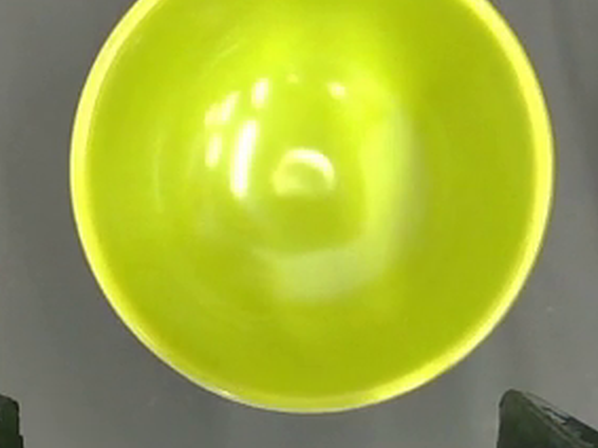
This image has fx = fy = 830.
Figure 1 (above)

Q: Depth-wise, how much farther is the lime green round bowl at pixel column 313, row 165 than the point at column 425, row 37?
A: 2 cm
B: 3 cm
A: B
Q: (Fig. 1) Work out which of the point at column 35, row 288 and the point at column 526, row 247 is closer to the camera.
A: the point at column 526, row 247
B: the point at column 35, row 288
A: A
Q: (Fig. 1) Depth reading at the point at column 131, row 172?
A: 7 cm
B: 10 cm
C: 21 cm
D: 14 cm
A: C
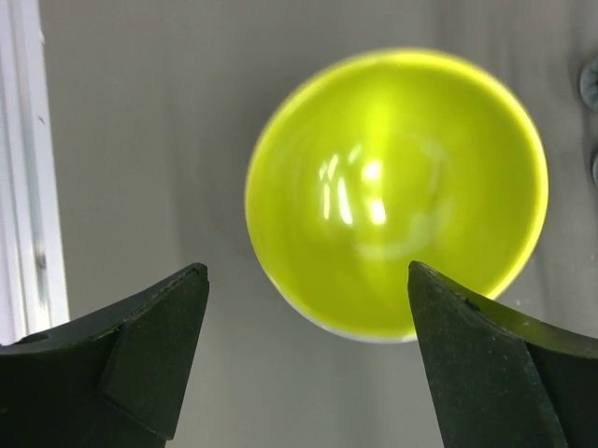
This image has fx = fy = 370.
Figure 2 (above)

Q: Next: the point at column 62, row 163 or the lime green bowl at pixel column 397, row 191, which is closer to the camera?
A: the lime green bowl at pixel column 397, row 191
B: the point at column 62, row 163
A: A
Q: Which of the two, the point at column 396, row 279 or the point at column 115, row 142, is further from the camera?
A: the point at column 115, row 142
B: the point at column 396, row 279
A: A
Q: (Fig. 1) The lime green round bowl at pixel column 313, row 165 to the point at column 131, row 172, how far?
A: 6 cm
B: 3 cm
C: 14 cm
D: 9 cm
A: A
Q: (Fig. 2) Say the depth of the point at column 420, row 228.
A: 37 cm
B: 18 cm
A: B
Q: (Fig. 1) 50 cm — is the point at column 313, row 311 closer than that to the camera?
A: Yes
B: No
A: A
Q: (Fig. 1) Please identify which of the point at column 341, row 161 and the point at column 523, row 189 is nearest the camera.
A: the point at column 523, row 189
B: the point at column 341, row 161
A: A
